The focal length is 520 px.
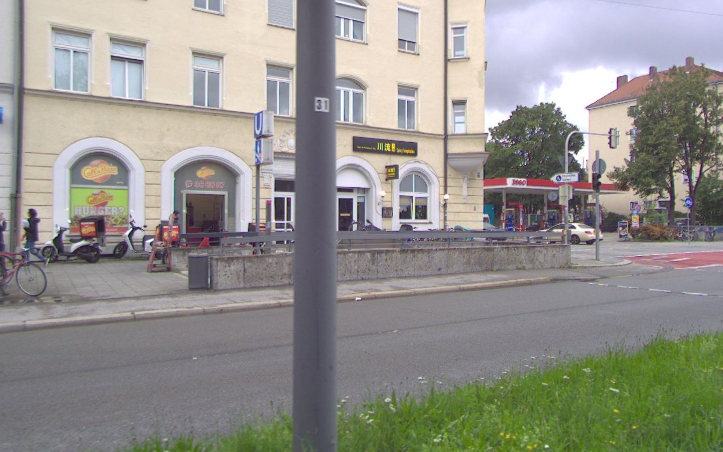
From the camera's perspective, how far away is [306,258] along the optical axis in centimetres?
219

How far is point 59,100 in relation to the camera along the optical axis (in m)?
16.3

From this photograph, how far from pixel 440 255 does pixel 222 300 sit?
6.80m

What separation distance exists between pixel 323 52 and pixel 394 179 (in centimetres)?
2173

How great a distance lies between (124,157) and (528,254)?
13635 mm

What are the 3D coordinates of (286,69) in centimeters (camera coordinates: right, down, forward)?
(-32, -64, 221)

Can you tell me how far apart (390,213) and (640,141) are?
32.0 meters

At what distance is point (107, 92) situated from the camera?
681 inches

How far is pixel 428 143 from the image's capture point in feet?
82.1

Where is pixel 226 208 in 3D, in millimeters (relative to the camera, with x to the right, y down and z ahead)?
(-5244, -658, 19912)

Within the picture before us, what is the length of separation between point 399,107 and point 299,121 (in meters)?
23.4

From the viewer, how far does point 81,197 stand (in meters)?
16.9

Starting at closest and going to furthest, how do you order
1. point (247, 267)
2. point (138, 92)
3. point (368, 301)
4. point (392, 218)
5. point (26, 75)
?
1. point (368, 301)
2. point (247, 267)
3. point (26, 75)
4. point (138, 92)
5. point (392, 218)

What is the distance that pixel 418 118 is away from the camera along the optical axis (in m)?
24.7

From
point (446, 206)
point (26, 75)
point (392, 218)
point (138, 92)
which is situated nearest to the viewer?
point (26, 75)

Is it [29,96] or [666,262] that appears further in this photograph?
[666,262]

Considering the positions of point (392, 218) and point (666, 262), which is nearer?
point (666, 262)

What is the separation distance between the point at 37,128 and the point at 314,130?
17.3m

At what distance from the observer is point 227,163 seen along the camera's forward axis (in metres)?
19.6

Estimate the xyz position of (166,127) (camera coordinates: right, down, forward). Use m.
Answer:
(-7.01, -3.41, 18.23)

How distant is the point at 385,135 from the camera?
931 inches

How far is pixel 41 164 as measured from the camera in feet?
52.7

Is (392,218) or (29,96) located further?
(392,218)
